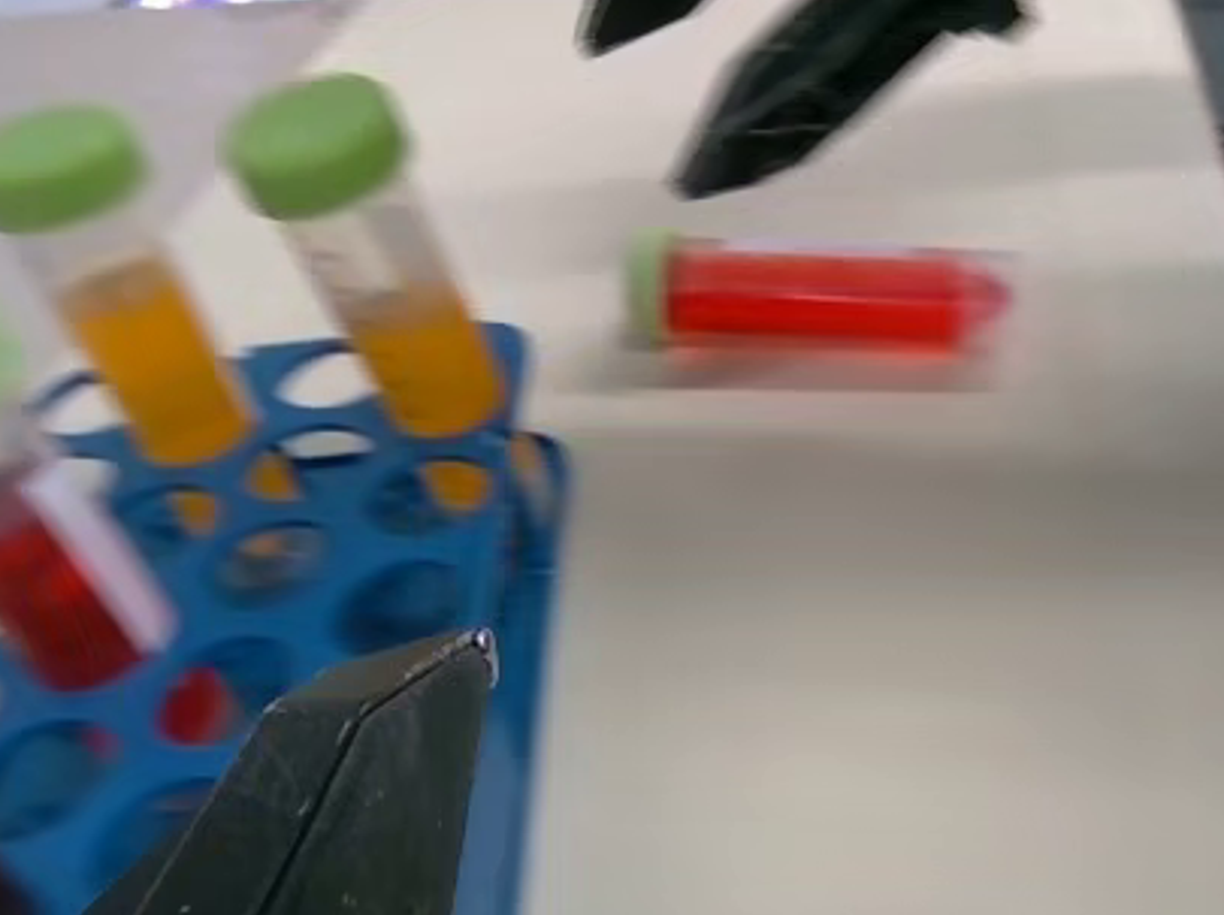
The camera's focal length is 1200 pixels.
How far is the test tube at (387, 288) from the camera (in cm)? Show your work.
Physical span ~ 7.8 cm
Edges: (287, 88), (460, 434)
Span in the image = sqrt((460 - 287)**2 + (434 - 88)**2) = 387 px
Distance = focal length * physical span / span in the image = 1200 * 7.8 / 387 = 24.2 cm
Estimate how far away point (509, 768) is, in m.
0.244
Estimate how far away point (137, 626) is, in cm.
22.8
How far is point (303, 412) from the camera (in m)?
0.281
